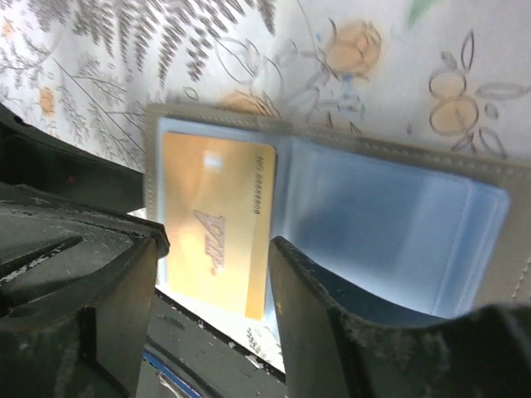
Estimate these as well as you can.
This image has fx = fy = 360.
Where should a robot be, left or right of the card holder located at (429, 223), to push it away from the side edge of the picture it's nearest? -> right
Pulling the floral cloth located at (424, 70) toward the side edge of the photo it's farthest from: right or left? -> left
